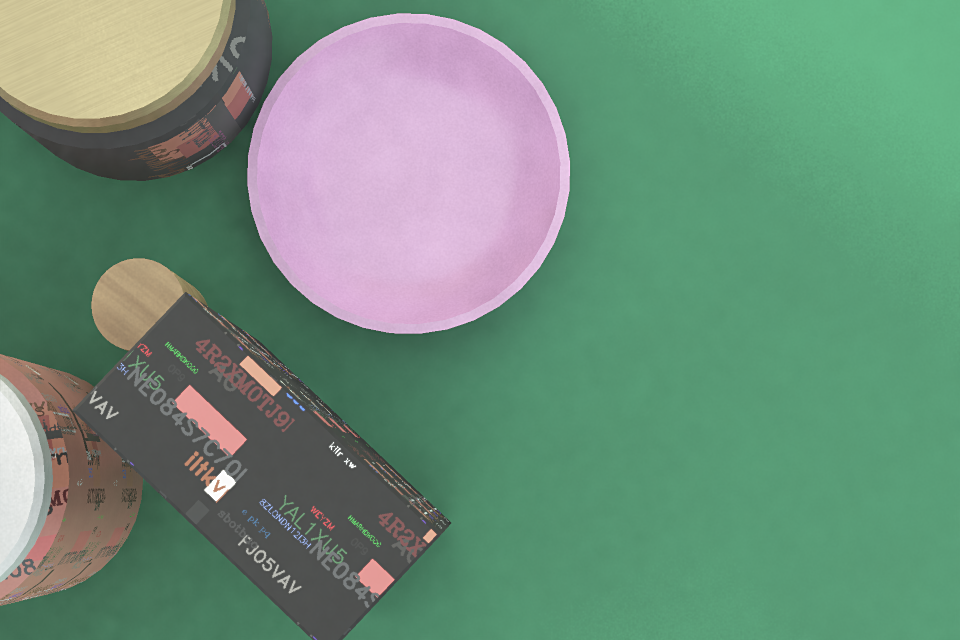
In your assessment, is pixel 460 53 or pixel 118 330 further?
pixel 460 53

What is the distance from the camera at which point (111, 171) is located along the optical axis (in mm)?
700

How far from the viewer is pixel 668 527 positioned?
718mm

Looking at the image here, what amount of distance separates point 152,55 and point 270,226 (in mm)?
90

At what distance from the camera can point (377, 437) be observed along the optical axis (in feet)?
2.364

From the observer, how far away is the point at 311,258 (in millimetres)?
714

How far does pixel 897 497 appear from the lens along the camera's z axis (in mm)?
719

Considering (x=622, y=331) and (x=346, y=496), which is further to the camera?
(x=622, y=331)

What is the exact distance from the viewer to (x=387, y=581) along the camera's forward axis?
1.762 ft

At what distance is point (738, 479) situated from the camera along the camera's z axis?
71.9 centimetres

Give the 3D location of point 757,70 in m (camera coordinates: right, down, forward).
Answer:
(0.088, -0.079, 0.729)

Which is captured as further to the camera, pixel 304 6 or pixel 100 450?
pixel 304 6

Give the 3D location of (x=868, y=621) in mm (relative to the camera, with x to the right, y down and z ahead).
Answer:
(122, 94, 716)

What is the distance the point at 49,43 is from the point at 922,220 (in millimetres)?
279

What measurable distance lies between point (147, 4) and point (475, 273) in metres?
0.142

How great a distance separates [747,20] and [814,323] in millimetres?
99

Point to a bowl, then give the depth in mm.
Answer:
[408, 173], 723 mm

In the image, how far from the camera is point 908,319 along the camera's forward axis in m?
0.723
